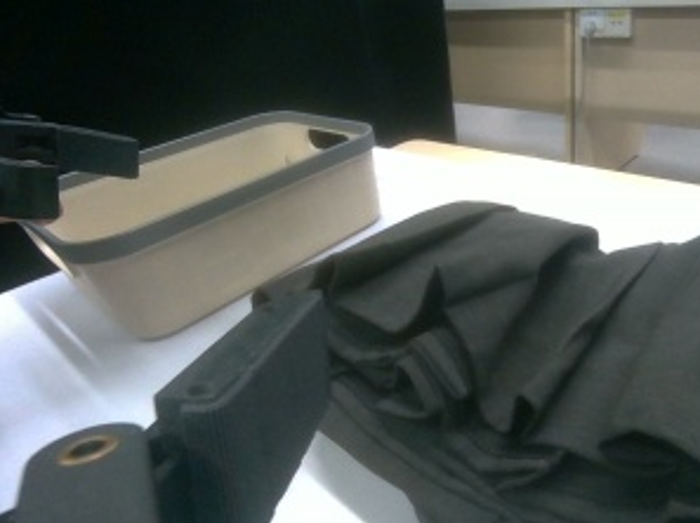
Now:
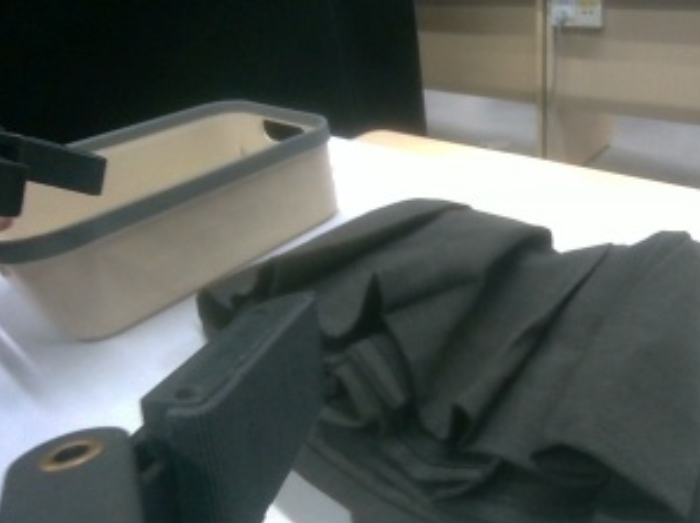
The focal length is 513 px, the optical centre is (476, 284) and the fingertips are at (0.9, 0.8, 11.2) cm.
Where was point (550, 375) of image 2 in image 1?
[609, 369]
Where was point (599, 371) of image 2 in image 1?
[665, 361]
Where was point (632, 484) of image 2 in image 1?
out of view
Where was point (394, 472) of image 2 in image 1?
[457, 463]
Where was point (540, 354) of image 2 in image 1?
[597, 350]
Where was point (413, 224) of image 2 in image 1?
[464, 224]
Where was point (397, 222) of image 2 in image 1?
[449, 222]
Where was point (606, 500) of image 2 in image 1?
[680, 488]
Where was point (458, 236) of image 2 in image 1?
[510, 235]
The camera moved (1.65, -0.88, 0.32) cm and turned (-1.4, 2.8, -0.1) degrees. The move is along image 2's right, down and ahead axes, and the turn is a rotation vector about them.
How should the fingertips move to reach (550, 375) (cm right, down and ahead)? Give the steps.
Same point in image 1: (609, 369)
Lens distortion: small
Without the rotation = (609, 369) rotated by (1.4, -2.8, 0.1) degrees = (582, 355)
Parallax in x = 582 - 550 = 32 px
Pixels from centre = 582 - 476 = 106 px
Depth = (focal length * move right - pixels from centre * move ahead) / parallax = (513 * 1.65 - 106 * 0.32) / 32 = (846.45 - 33.92) / 32 = 812.53 / 32 = 25.4 cm
Right of the camera = (x - centre x) * depth / focal length = (550 - 476) * 25.4 / 513 = 3.7 cm
Down from the camera = (y - centre y) * depth / focal length = (375 - 284) * 25.4 / 513 = 4.5 cm
From the fingertips = (right, down, depth) - fingertips = (3.7, 4.5, 25.4) - (0.9, 0.8, 11.2) = (2.8, 3.7, 14.2) cm
Would the fingertips close on that exact spot? no
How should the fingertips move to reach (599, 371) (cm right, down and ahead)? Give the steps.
Same point in image 1: (665, 361)
Lens distortion: small
Without the rotation = (665, 361) rotated by (1.4, -2.8, 0.1) degrees = (636, 347)
Parallax in x = 636 - 599 = 37 px
Pixels from centre = 636 - 476 = 160 px
Depth = (focal length * move right - pixels from centre * move ahead) / parallax = (513 * 1.65 - 160 * 0.32) / 37 = (846.45 - 51.2) / 37 = 795.25 / 37 = 21.5 cm
Right of the camera = (x - centre x) * depth / focal length = (599 - 476) * 21.5 / 513 = 5.2 cm
Down from the camera = (y - centre y) * depth / focal length = (371 - 284) * 21.5 / 513 = 3.6 cm
From the fingertips = (right, down, depth) - fingertips = (5.2, 3.6, 21.5) - (0.9, 0.8, 11.2) = (4.3, 2.8, 10.3) cm
Would the fingertips close on that exact spot? no
